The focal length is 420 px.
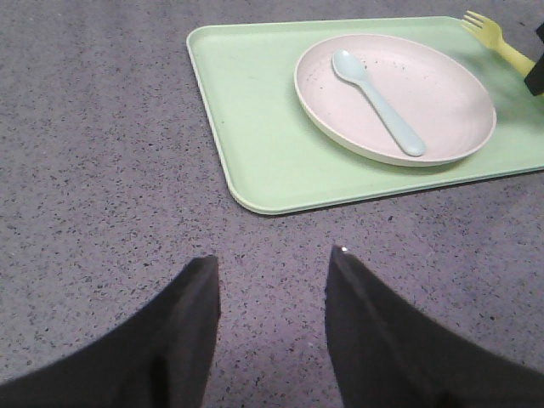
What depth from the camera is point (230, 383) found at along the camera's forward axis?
24.9cm

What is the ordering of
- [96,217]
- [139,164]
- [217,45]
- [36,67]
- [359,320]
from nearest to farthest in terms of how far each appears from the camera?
1. [359,320]
2. [96,217]
3. [139,164]
4. [36,67]
5. [217,45]

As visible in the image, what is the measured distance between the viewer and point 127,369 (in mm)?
66

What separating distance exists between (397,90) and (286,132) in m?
0.14

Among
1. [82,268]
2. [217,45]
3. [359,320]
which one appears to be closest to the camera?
[359,320]

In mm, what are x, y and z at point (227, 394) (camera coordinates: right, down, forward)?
(-26, 122, 245)

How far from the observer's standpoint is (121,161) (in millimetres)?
348

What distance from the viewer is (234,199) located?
0.34 metres

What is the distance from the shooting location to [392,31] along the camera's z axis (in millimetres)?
540

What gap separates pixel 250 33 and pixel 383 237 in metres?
0.30

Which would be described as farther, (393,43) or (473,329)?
(393,43)

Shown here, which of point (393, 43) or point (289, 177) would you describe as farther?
point (393, 43)

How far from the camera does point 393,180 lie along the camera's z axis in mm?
367

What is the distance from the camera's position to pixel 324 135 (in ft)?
1.30

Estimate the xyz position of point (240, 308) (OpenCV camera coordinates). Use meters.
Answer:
(-0.022, 0.082, 0.278)

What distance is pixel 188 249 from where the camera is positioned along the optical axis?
0.30 m

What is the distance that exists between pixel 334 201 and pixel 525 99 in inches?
11.63

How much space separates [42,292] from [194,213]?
11.2 centimetres

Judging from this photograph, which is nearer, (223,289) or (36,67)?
(223,289)

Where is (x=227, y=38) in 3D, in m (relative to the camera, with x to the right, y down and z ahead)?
(-0.052, -0.169, 0.483)

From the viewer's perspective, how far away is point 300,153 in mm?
376

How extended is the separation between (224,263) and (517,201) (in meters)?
0.27
